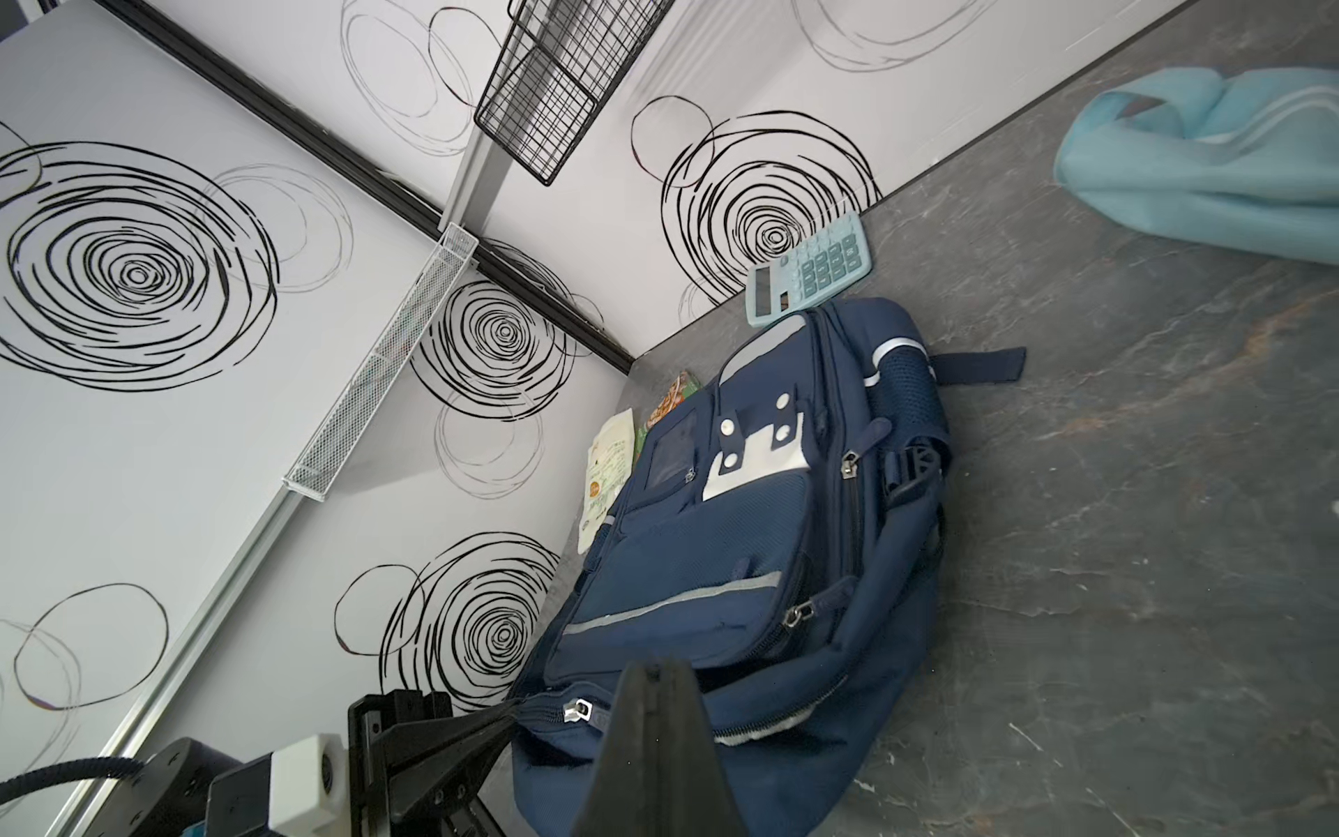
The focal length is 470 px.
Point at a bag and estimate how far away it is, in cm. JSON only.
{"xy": [1192, 172], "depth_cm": 23.3}
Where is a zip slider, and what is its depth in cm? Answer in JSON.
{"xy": [834, 597], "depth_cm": 25.2}
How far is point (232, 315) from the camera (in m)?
0.669
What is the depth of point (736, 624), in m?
0.260
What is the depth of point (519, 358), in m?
0.907
